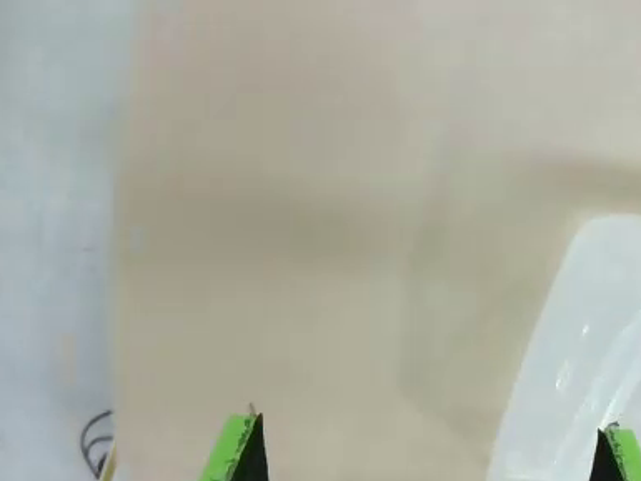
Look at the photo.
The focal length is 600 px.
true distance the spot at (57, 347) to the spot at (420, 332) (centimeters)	127.2
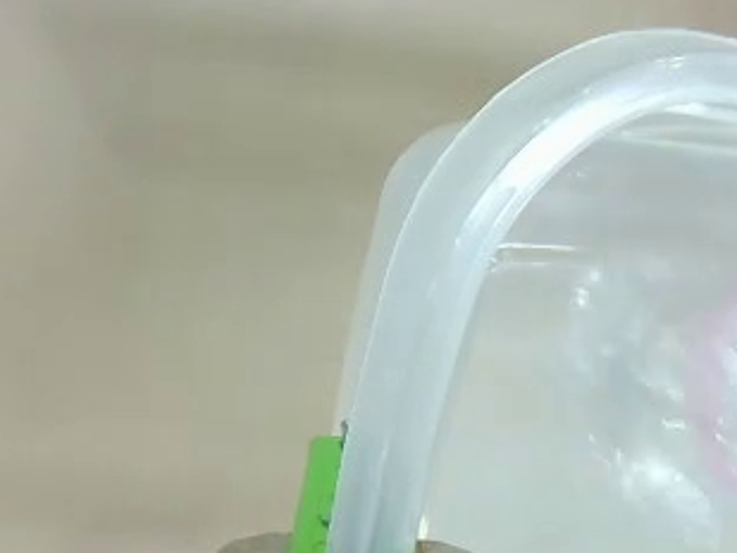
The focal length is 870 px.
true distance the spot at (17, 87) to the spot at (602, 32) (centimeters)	25.2
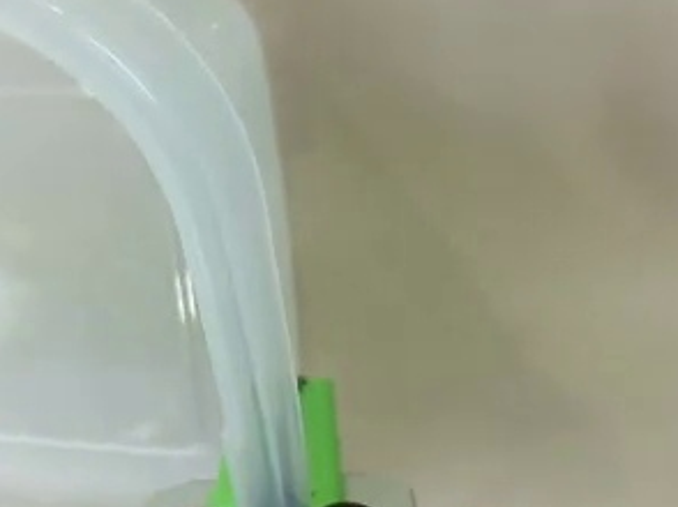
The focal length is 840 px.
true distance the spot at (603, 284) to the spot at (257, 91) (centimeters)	9.2
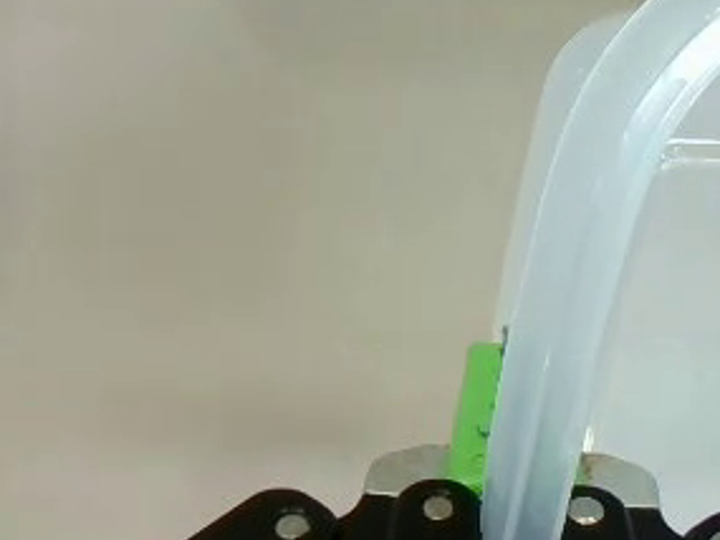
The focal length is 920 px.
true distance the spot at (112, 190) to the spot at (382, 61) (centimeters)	11.4
